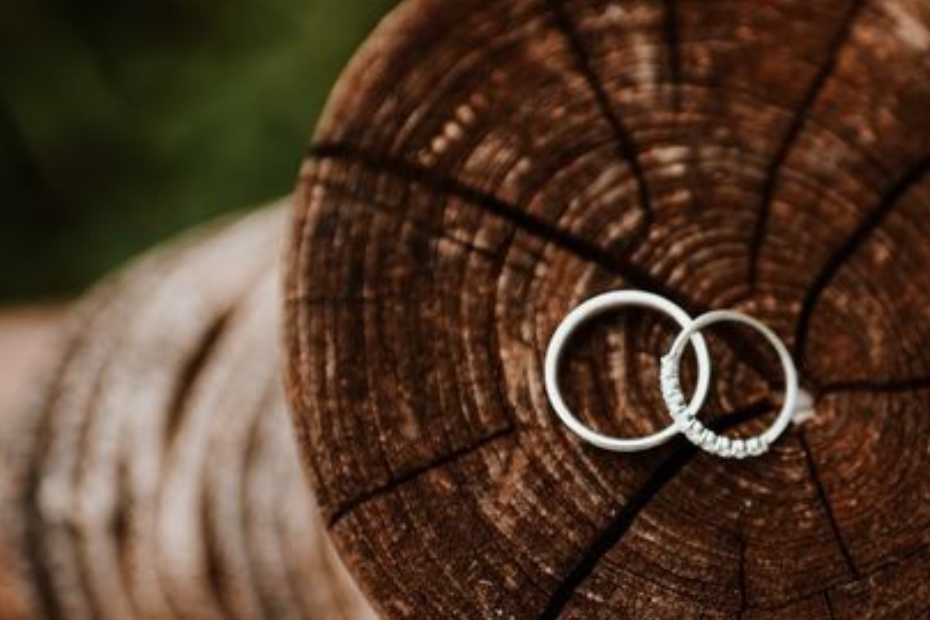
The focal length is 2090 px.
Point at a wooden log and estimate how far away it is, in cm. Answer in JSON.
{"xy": [694, 201], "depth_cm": 29.2}
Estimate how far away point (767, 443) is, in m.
0.287
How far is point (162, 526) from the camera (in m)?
0.377
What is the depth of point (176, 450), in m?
0.381
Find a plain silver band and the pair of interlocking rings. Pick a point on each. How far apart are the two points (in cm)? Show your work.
Plain silver band: pixel (608, 307), depth ≈ 28.8 cm
Pair of interlocking rings: pixel (671, 379), depth ≈ 28.2 cm
Gap across the image ≈ 1.3 cm
Depth gap = 28.8 − 28.2 = 0.6 cm
Total distance = √(gap across the image² + depth gap²) = √(1.3² + 0.6²) = 1.4 cm
